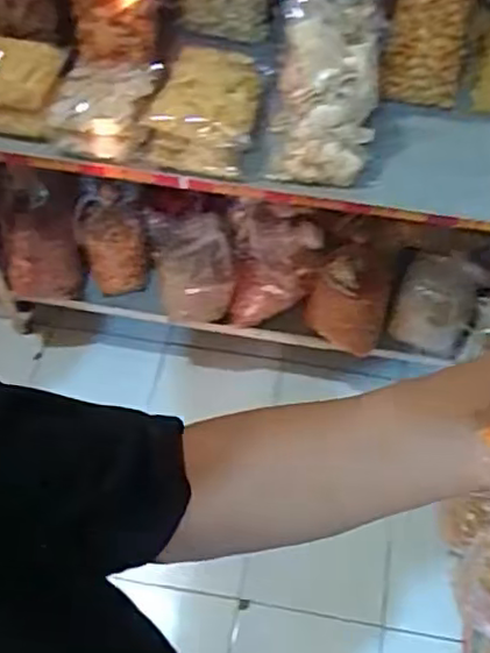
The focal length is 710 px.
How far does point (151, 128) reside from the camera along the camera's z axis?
1.202 meters

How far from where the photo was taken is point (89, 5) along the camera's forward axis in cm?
127.2

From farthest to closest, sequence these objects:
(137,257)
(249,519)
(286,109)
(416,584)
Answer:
1. (137,257)
2. (416,584)
3. (286,109)
4. (249,519)

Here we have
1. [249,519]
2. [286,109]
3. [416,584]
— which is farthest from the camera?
[416,584]

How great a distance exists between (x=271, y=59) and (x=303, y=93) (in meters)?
0.213

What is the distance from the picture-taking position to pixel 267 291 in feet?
4.976

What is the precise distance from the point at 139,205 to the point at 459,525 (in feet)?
2.962

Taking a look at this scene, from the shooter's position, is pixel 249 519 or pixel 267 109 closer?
pixel 249 519

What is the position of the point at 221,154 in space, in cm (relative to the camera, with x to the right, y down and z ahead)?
(-3.8, -28.0, 119.2)

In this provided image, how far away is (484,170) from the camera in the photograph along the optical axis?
4.142ft

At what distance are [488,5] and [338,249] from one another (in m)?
0.489

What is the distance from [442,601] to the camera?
53.85 inches

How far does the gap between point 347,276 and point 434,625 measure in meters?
0.714

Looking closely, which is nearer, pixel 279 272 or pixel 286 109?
pixel 286 109

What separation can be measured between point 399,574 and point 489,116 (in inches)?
35.32

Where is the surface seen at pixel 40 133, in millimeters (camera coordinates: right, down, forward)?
(-350, -328, 1252)

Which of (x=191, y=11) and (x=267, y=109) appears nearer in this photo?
(x=267, y=109)

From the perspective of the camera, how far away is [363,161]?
4.059ft

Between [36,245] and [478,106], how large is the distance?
921 mm

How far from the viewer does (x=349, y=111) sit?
118.3 cm

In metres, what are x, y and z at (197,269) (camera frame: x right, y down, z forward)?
(-0.095, -0.112, 1.435)

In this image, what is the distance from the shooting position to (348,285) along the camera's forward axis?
142.9cm

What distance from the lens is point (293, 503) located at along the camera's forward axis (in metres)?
0.380
